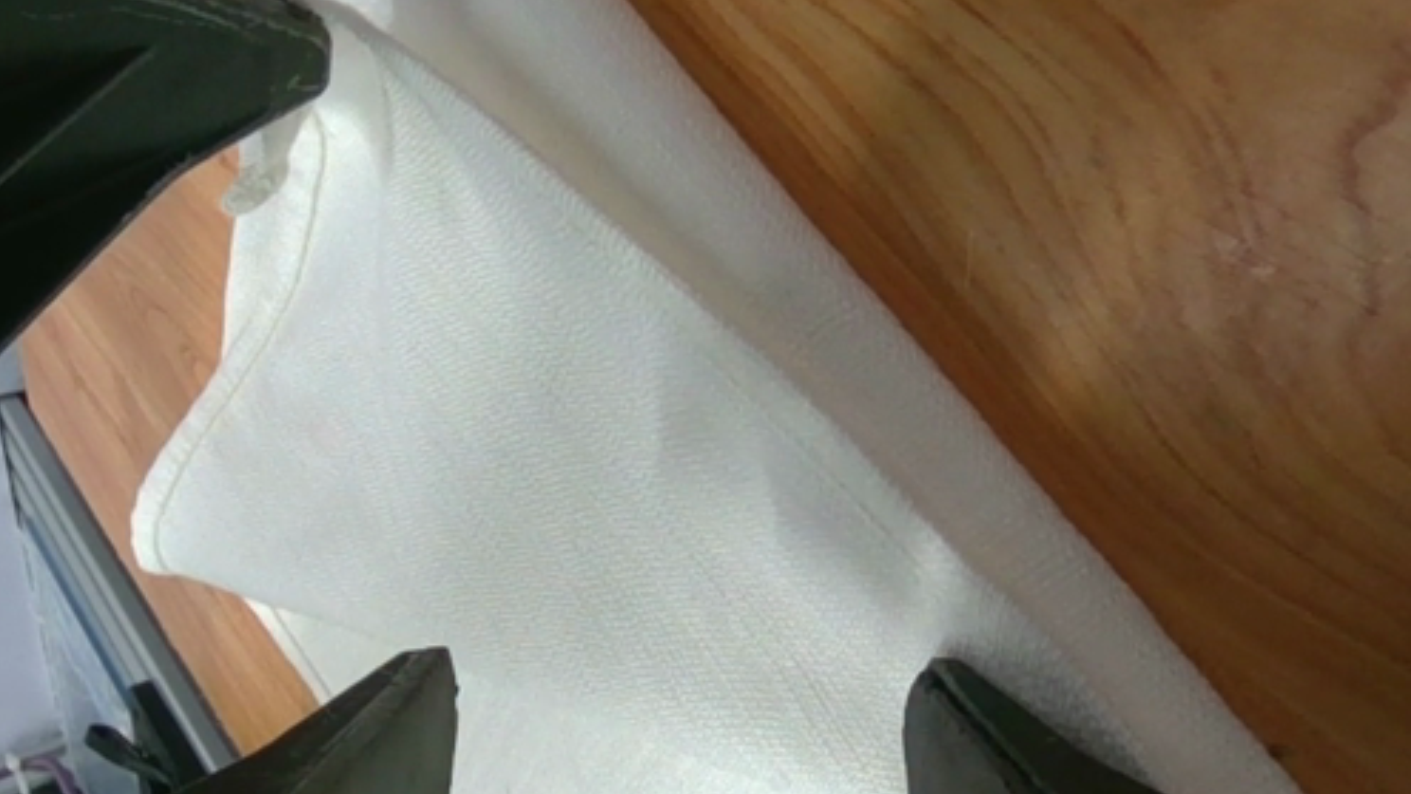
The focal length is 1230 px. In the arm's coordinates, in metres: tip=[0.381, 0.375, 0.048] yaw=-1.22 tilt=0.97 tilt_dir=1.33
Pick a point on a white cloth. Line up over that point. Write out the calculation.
White cloth: pixel (581, 448)
Spot straight below the gripper: (840, 607)
Offset right in the picture ≈ -0.058 m
Offset up in the picture ≈ 0.007 m
Picture right, in the arm's axes = (cos(yaw), sin(yaw)) = (cos(-1.22), sin(-1.22)) = (0.344, -0.939)
Picture up, in the arm's axes = (-sin(yaw), cos(yaw)) = (0.939, 0.344)
Move = offset right * picture right + offset up * picture up = -0.058 * (0.344, -0.939) + 0.007 * (0.939, 0.344) = (-0.013, 0.057) m
Target = tip + move = (0.381, 0.375) + (-0.013, 0.057) = (0.368, 0.432) m
Distance to move = sqrt((-0.013)^2 + 0.057^2) = 0.058 m
Lined up to begin with (within 0.02 m)? 0.058 >= 0.02, so no
